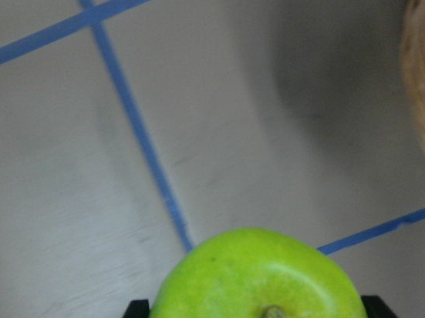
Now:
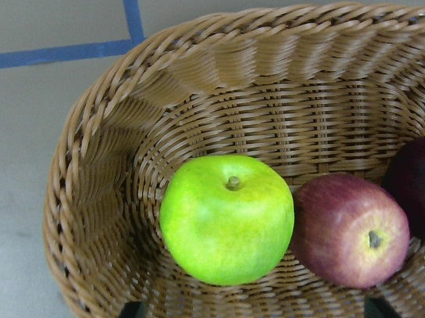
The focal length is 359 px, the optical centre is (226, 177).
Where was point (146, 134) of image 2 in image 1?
out of view
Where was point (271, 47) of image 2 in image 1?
out of view
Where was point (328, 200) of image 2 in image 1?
out of view
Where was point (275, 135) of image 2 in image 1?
out of view
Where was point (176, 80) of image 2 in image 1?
out of view
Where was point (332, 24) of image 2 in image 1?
out of view
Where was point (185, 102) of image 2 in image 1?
out of view
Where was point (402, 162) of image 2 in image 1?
out of view
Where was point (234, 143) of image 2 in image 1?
out of view
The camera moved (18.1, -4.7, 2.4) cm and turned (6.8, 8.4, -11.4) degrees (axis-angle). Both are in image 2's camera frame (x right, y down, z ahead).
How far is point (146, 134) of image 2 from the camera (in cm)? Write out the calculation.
Same point in image 1: out of view, so can't triangulate
Depth by eye ≈ 25.4 cm
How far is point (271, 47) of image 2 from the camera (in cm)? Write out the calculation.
Same point in image 1: out of view, so can't triangulate
Depth by eye ≈ 21.7 cm
